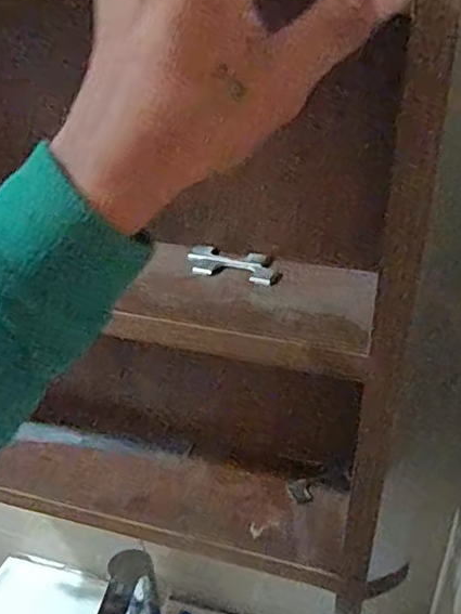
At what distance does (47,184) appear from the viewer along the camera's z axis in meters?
0.268

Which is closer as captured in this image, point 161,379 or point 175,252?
point 175,252

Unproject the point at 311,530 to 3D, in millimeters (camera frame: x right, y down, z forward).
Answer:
(69, 189, 509)

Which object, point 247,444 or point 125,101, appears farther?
point 247,444

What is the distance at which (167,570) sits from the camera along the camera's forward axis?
76.8 cm

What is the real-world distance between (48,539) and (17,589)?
0.171 metres

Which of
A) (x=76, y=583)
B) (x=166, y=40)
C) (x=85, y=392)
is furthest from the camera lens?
(x=76, y=583)

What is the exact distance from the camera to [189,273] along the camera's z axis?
48.3 cm

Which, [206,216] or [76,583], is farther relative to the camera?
[76,583]

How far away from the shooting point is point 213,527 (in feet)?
1.698

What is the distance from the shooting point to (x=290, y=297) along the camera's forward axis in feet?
1.477

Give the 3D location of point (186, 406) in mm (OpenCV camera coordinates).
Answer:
(-45, 103, 632)

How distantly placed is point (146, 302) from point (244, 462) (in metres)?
0.229

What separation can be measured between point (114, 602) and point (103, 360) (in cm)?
24.7

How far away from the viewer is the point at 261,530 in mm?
513

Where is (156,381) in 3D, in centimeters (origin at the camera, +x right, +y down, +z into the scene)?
(-7.6, 7.8, 64.2)

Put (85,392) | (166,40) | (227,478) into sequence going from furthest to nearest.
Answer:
(85,392) > (227,478) > (166,40)

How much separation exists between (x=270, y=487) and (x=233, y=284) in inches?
8.30

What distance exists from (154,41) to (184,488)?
413 mm

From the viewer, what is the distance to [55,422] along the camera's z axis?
0.628 m

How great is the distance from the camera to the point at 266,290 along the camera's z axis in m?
0.455

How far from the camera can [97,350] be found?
0.645 metres

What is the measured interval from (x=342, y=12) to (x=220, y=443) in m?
0.439
